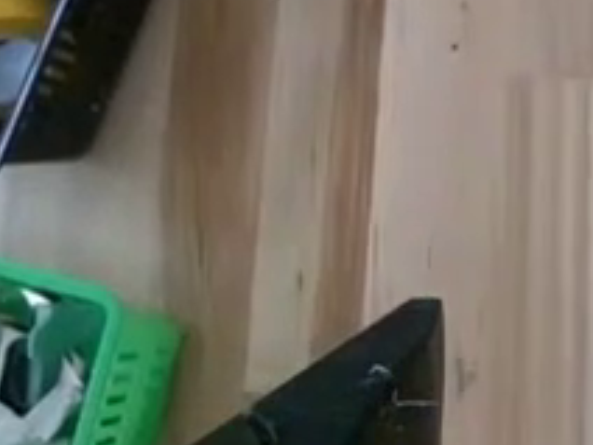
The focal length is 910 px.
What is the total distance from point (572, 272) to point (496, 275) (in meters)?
0.026

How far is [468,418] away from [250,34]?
16.7 cm

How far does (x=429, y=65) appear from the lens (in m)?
0.326

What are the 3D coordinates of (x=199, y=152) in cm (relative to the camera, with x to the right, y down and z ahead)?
(-3.4, -2.7, 36.5)

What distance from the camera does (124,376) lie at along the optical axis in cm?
32.8

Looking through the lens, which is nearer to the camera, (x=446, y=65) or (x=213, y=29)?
(x=446, y=65)

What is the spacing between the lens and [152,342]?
0.341 m

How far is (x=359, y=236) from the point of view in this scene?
0.330 metres

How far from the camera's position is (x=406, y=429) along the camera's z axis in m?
0.088

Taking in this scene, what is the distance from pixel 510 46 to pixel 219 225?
0.127 m

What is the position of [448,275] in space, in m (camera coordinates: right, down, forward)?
(0.053, 0.019, 0.313)

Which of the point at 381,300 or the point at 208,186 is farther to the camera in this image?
the point at 208,186

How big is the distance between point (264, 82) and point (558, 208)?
125 millimetres

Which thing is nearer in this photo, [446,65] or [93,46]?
[446,65]

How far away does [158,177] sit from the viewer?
372 mm

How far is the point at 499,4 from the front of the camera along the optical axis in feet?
1.038

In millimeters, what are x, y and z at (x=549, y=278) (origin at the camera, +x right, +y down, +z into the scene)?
(84, 19, 296)

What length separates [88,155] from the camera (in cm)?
38.8

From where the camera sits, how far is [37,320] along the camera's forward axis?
1.152ft

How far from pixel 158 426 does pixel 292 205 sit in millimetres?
94

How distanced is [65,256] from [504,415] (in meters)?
0.185
